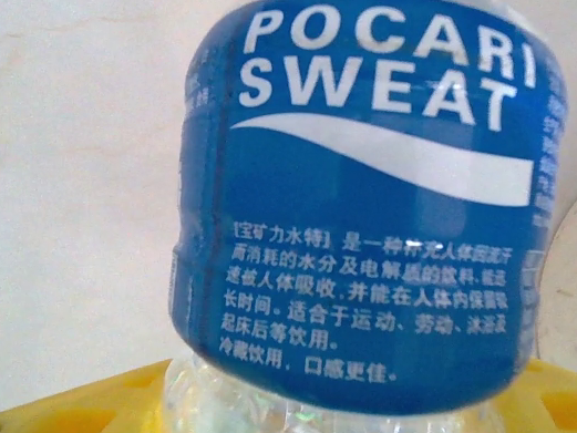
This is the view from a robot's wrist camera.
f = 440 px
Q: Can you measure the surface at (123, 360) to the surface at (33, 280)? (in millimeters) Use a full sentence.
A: The segment joining the surface at (123, 360) and the surface at (33, 280) has a length of 57mm.
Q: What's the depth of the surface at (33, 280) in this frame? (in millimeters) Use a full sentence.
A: In this image, the depth of the surface at (33, 280) is roughly 212mm.
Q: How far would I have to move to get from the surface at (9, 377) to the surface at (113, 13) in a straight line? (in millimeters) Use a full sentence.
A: A straight line from the surface at (9, 377) to the surface at (113, 13) would be 187mm long.
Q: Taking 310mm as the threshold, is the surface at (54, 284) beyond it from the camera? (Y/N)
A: N
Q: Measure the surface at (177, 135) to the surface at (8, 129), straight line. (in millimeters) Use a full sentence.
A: The vector from the surface at (177, 135) to the surface at (8, 129) has a length of 81mm.
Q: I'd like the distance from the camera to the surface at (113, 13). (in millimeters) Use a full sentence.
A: The distance between the lens and the surface at (113, 13) is 234mm.
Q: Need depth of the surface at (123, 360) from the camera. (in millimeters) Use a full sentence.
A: The surface at (123, 360) lies at roughly 211mm from the camera.
